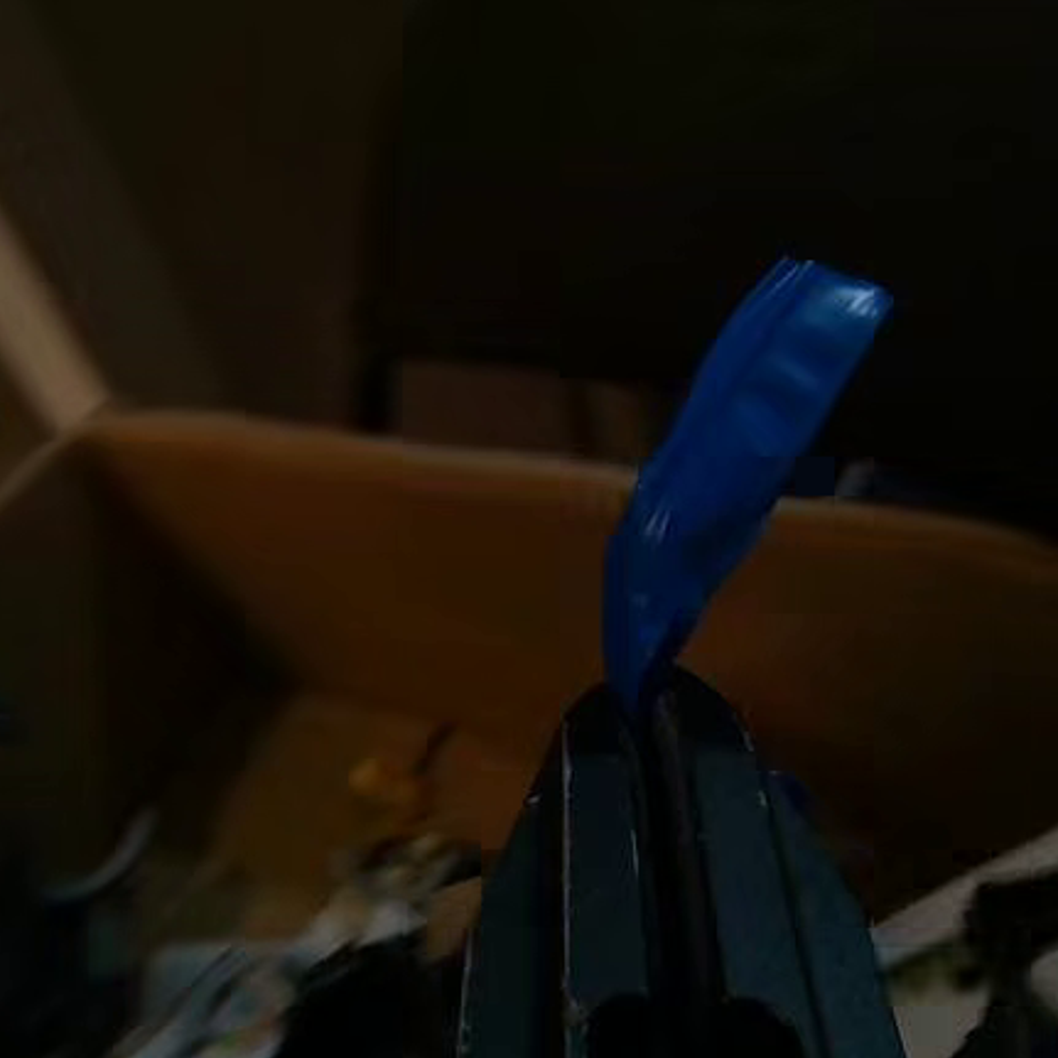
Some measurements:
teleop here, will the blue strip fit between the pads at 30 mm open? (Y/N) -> Y.
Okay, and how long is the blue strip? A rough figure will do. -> About 46 mm.
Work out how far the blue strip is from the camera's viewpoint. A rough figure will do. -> About 98 mm.
